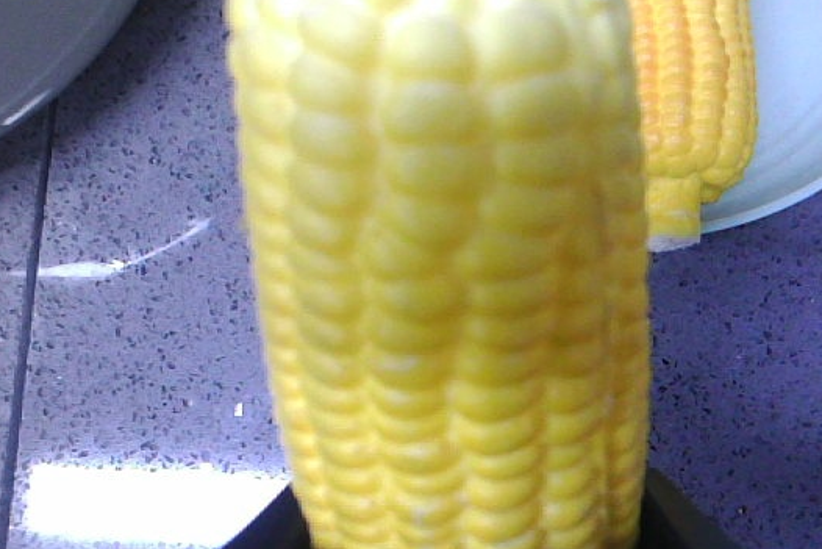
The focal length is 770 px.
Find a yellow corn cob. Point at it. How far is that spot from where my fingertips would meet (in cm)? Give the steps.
Where the fingertips would meet: pixel (487, 522), depth ≈ 12.0 cm
Yellow corn cob: pixel (441, 129), depth ≈ 6.6 cm
Ahead = object depth - fingertip depth = 6.6 - 12.0 = -5.4 cm
Right of the fingertips ≈ -0.4 cm
Down from the fingertips ≈ -4.7 cm
Straight-line distance = √(ahead² + right² + down²) = √((-5.4)² + (-0.4)² + (-4.7)²) = 7.2 cm
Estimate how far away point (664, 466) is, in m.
0.24
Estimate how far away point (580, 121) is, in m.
0.07
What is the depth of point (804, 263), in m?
0.25
